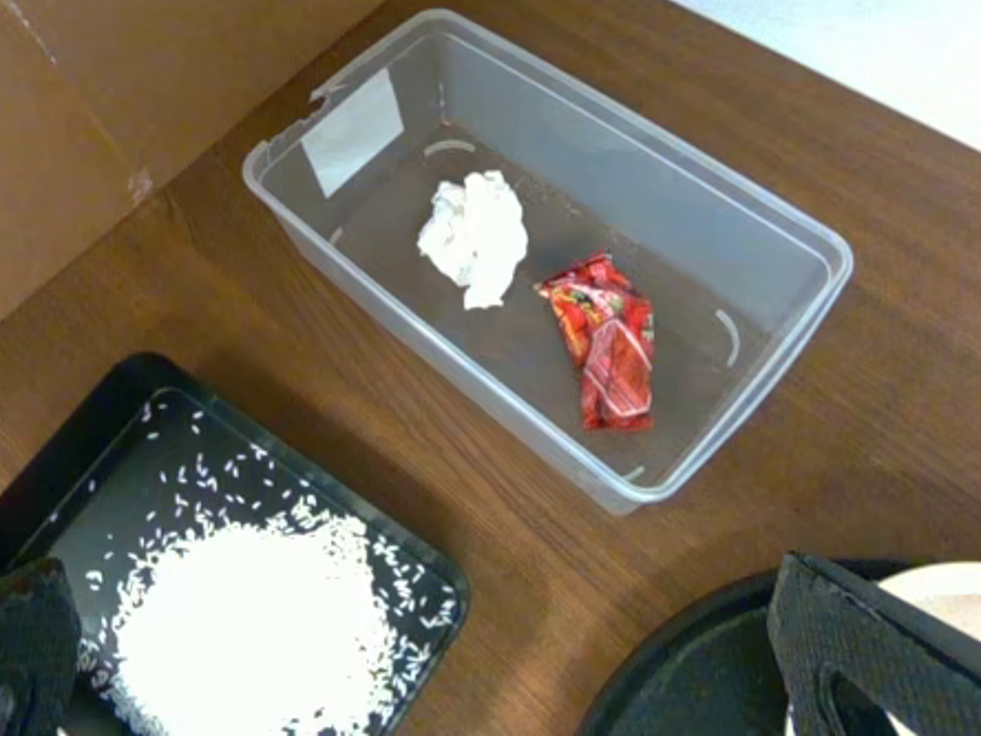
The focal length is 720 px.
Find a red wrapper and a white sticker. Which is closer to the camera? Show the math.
Red wrapper: at (602, 312), depth ≈ 44.9 cm
White sticker: at (363, 124), depth ≈ 50.1 cm
Comparison: 44.9 < 50.1
Answer: red wrapper
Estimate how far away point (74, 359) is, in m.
0.51
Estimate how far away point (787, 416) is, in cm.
44.4
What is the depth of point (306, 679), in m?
0.40
